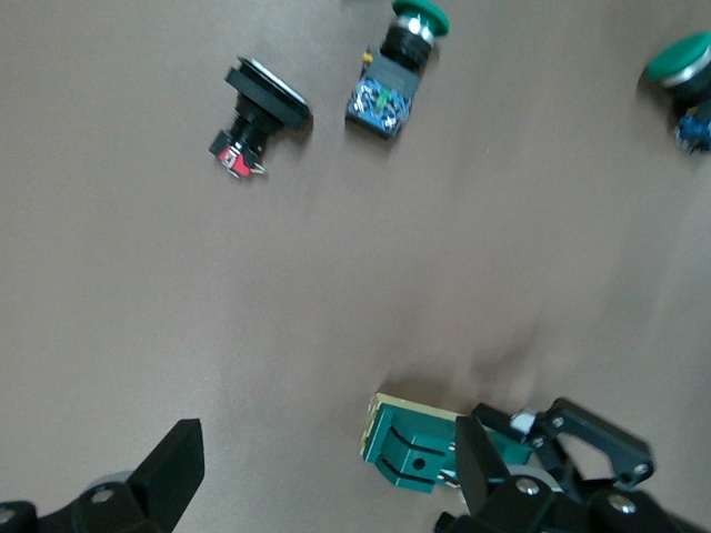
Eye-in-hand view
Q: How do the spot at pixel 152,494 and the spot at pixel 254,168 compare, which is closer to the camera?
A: I'd say the spot at pixel 152,494.
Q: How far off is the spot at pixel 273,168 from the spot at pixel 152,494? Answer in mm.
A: Somewhere around 214 mm.
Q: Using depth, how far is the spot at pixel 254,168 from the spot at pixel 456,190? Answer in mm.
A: Straight line: 138 mm.
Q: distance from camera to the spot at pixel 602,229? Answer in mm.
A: Looks like 323 mm.
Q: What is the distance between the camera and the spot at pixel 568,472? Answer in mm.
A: It's about 272 mm away.
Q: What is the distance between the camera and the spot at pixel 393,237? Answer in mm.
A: Approximately 304 mm.
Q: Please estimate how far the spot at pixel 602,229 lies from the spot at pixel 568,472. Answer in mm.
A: Estimated: 175 mm.
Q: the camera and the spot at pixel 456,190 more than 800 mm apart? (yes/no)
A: No
